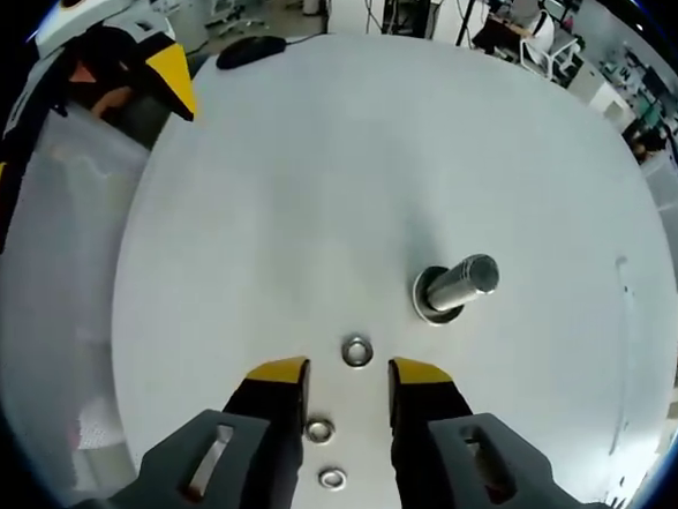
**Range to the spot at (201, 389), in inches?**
Around 5 in.

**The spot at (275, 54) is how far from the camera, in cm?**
Around 27 cm.

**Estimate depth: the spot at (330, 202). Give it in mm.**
Around 175 mm.

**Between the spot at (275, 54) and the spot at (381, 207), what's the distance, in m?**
Around 0.32 m.

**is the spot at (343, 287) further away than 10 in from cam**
No.

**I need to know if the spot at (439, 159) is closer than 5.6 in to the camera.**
No.

